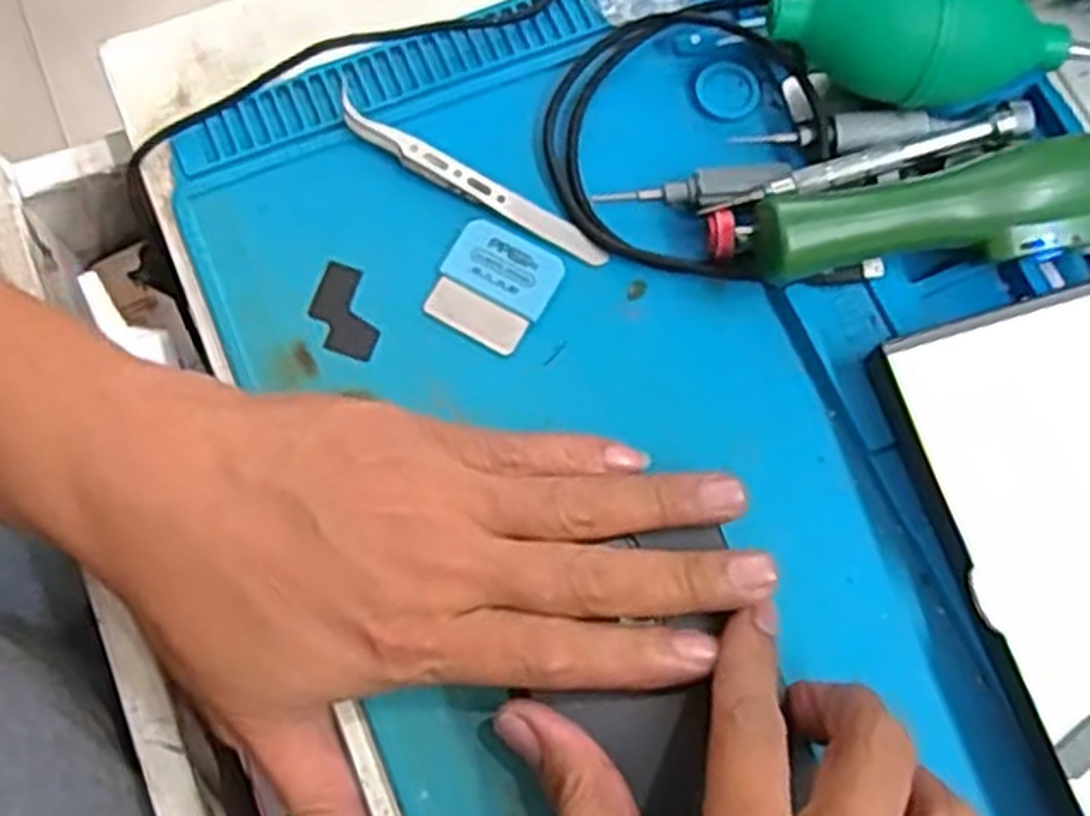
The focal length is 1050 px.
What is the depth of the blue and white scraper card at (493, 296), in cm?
37.1
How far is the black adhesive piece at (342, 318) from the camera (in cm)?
36.9
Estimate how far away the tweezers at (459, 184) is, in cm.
37.9
